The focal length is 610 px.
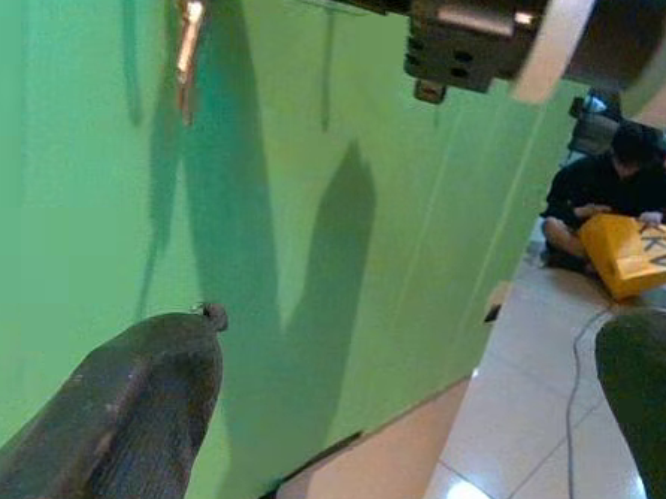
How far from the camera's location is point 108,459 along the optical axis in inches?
2.47

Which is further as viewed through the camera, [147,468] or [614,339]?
[614,339]

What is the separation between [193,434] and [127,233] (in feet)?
0.493

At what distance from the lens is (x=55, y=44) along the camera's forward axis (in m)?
0.176

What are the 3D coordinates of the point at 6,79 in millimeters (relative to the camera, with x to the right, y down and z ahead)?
(-88, -45, 170)

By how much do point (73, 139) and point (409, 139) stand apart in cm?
19.1

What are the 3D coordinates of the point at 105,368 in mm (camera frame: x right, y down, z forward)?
(-27, 14, 73)

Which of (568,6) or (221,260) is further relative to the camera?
(221,260)

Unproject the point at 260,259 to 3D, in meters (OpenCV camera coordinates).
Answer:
(-0.034, 0.005, 0.286)

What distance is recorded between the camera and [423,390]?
0.527 meters

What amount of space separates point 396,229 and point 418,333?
12.5 centimetres

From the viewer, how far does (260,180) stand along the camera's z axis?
0.863ft

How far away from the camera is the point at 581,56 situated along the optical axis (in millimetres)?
166

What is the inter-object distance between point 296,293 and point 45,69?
0.173 metres

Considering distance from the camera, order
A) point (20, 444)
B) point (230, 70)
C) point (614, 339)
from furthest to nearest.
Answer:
1. point (230, 70)
2. point (614, 339)
3. point (20, 444)

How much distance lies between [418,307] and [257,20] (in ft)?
0.866

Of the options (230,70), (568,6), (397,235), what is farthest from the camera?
(397,235)

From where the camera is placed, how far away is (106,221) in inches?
8.37

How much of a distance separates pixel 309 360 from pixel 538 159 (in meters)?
0.260

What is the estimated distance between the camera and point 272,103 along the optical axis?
25.0 cm

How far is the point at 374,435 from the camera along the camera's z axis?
487 mm

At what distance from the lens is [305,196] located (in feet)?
0.956

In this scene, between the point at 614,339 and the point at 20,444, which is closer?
the point at 20,444
